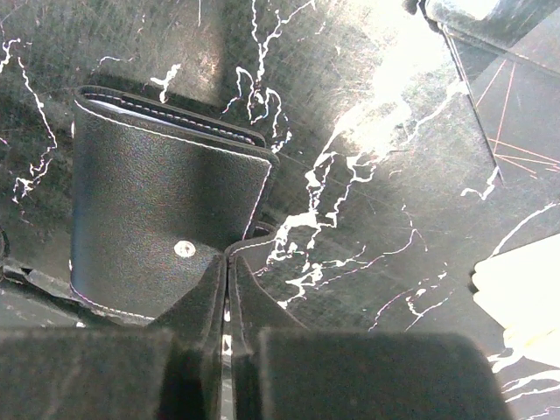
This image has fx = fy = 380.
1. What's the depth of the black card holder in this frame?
About 0.139 m.
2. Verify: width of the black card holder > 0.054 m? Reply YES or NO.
YES.
